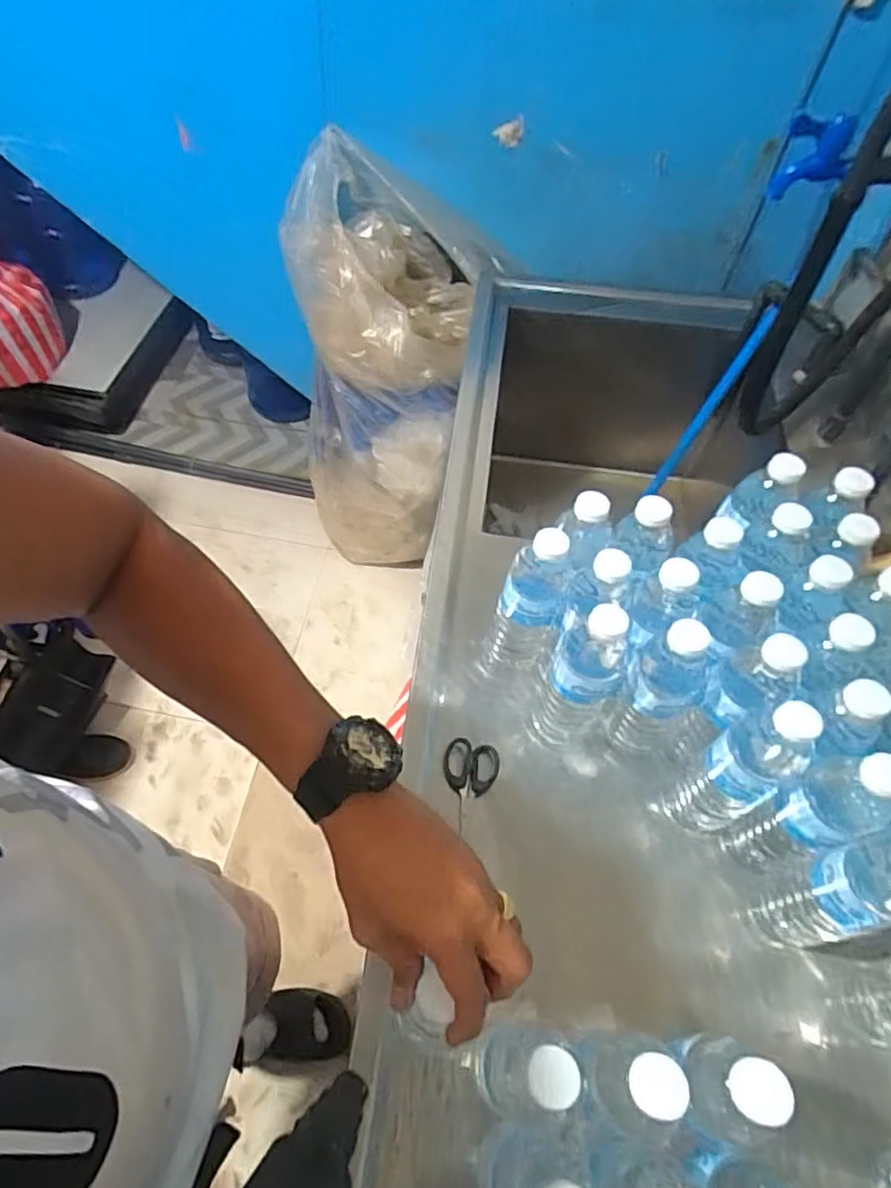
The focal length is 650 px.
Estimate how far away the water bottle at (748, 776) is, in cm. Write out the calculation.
Endpoints: (675, 823), (817, 710)
Physical size ≈ 16.3 cm
Size in the image = √((817 - 675)² + (823 - 710)²) = 181 px
Depth = focal length · physical size / size in the image = 650 · 16.3 / 181 = 58.5 cm
